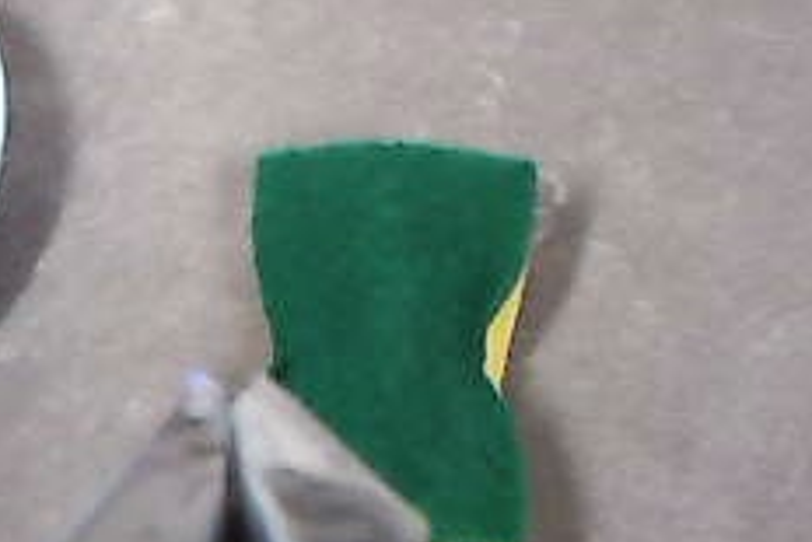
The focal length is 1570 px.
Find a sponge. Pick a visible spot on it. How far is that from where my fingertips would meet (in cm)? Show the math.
Where the fingertips would meet: at (232, 432), depth: about 13.4 cm
Sponge: at (390, 246), depth: about 35.2 cm
Ahead = object depth - fingertip depth = 35.2 - 13.4 = 21.8 cm
Right of the fingertips: about 3.5 cm
Down from the fingertips: about 0.1 cm
Straight-line distance = sqrt(ahead^2 + right^2 + down^2) = sqrt(21.8^2 + 3.5^2 + 0.1^2) = 22.1 cm
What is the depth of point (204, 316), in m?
0.393
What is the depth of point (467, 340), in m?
0.344
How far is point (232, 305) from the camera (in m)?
0.394
